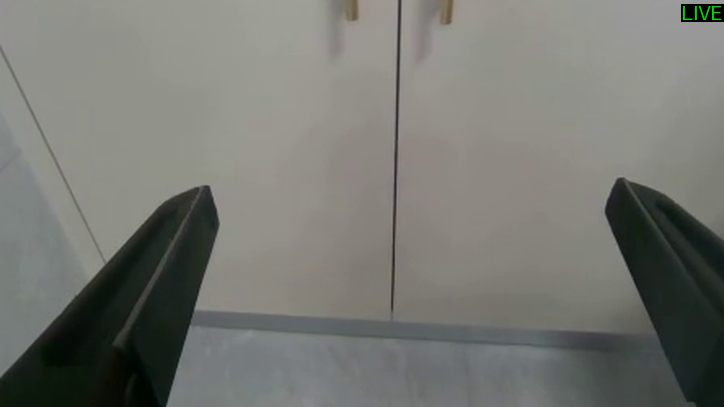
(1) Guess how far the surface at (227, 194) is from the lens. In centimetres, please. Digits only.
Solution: 61.6
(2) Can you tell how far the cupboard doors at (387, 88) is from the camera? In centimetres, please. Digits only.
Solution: 50.8
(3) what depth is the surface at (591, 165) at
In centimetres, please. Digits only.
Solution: 55.0
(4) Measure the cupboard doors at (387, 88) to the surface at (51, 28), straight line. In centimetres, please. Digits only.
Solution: 31.7
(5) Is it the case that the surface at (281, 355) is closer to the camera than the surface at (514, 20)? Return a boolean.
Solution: false
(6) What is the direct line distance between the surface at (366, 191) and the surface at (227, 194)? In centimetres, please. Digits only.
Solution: 16.1
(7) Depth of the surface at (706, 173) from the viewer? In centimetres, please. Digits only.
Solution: 54.7
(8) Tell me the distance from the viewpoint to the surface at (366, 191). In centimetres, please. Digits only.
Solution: 59.5
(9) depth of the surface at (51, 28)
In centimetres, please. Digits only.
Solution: 49.8
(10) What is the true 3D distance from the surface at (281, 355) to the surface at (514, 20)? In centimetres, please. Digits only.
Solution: 61.2
